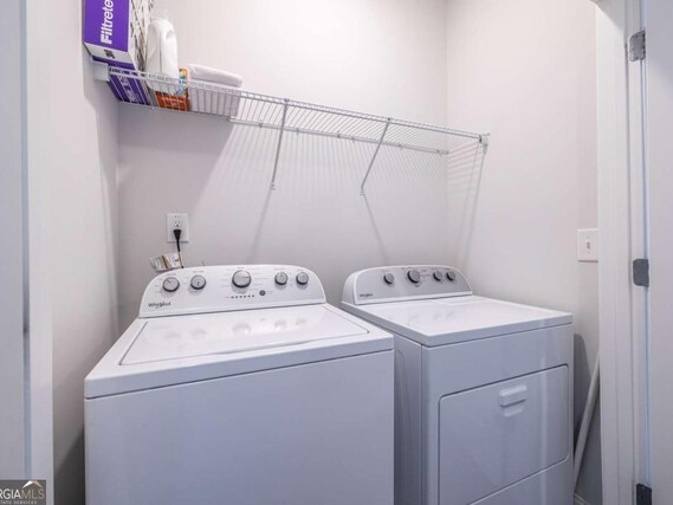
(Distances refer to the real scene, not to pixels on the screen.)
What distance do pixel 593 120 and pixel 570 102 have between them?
0.15 m

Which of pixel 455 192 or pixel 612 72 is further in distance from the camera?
pixel 455 192

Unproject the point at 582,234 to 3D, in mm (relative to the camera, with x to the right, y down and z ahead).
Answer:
(1072, -78, 1250)

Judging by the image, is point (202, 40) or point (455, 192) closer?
point (202, 40)

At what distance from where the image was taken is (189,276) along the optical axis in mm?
1253

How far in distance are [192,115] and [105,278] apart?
2.74 feet

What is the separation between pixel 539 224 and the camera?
1440mm

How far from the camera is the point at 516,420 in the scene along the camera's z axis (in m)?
1.06

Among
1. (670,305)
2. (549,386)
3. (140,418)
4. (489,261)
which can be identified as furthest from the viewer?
(489,261)

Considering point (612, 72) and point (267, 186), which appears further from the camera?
point (267, 186)

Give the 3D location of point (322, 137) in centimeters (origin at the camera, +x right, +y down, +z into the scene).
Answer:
(-8, -66, 171)

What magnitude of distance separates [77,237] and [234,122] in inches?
35.6

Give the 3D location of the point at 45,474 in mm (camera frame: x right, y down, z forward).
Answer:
(-498, 382, 536)

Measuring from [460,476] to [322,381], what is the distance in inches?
25.7

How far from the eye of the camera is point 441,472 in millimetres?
958

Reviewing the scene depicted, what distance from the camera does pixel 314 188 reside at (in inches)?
66.6

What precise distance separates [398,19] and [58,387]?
7.87 ft

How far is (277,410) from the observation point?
728mm

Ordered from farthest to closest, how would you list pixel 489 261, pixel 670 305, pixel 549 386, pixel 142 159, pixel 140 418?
pixel 489 261
pixel 142 159
pixel 549 386
pixel 670 305
pixel 140 418

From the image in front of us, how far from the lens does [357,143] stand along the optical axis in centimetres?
178

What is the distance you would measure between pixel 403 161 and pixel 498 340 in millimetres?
1265

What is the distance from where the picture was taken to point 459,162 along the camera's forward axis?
1.93 meters

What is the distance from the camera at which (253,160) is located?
1.57 meters
